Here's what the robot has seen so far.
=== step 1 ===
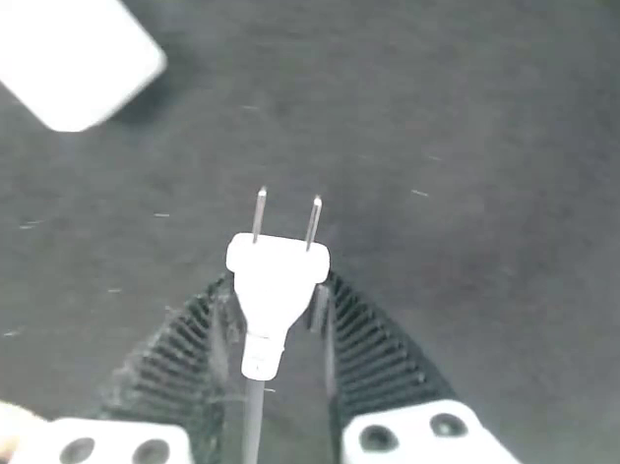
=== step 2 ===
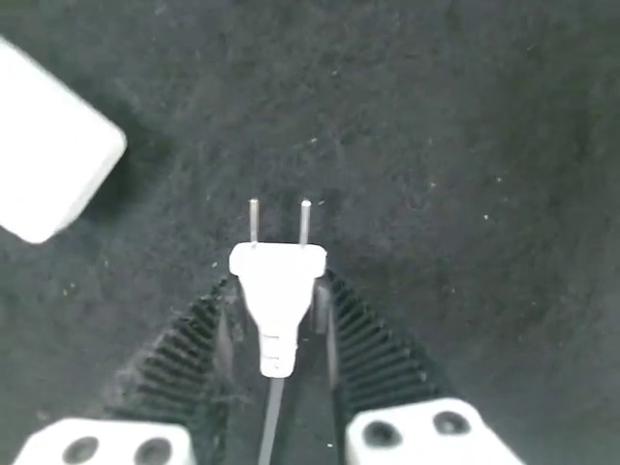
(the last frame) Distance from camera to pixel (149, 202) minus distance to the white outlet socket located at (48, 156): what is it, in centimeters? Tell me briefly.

Looks like 2.1 centimeters.

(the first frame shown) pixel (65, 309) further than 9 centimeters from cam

Yes

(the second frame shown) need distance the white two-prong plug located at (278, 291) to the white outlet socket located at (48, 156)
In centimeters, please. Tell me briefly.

I get 6.3 centimeters.

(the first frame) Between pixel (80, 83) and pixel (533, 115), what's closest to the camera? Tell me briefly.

Pixel (80, 83), I think.

